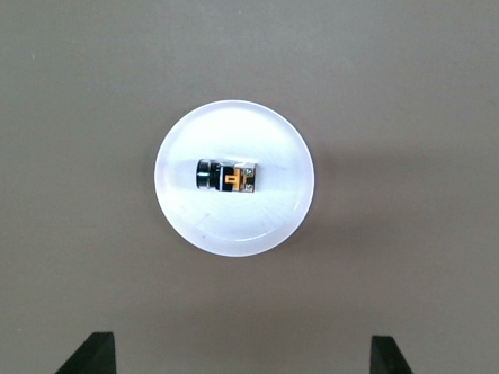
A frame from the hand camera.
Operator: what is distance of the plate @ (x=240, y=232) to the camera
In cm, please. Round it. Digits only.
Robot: 54
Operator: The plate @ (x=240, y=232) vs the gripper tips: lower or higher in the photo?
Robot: higher
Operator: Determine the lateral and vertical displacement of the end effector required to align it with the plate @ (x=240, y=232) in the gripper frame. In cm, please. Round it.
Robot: left 3, then down 4
